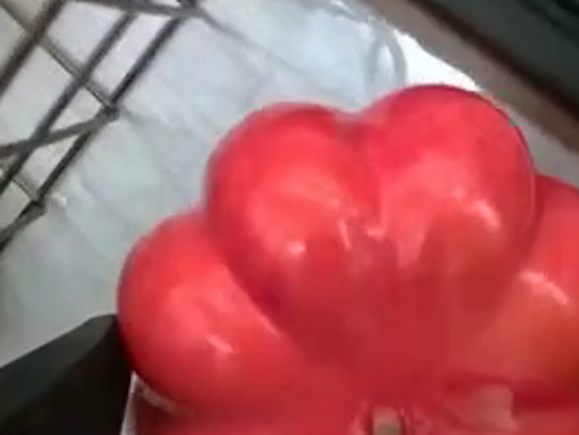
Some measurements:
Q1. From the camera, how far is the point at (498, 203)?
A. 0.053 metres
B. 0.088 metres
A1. B. 0.088 metres

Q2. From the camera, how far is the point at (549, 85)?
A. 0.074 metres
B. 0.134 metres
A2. B. 0.134 metres

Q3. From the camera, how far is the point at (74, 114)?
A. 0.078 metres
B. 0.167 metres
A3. B. 0.167 metres

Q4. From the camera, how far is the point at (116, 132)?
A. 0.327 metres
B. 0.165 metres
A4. B. 0.165 metres

